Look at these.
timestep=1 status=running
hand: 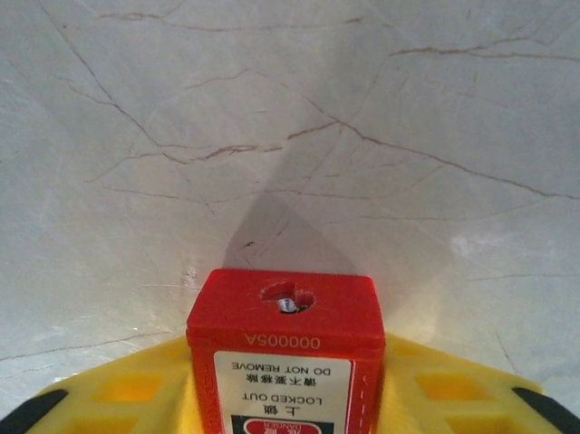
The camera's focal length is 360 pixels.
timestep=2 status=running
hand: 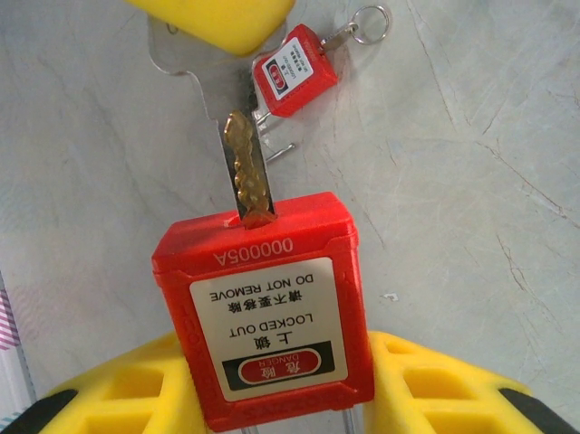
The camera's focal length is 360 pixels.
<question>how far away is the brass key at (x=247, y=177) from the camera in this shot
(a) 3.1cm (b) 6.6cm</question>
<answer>b</answer>
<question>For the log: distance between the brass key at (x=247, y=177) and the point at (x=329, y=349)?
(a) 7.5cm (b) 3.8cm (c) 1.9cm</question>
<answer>b</answer>
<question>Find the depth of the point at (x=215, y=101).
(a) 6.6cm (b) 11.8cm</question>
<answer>a</answer>
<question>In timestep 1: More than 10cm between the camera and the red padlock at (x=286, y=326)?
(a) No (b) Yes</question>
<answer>a</answer>
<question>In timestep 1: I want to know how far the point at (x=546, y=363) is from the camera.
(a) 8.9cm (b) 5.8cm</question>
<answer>a</answer>
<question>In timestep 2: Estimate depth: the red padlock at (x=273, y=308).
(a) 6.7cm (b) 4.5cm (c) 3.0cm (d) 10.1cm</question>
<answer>a</answer>
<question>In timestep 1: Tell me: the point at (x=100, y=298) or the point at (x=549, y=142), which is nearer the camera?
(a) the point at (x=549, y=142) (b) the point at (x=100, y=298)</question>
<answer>a</answer>
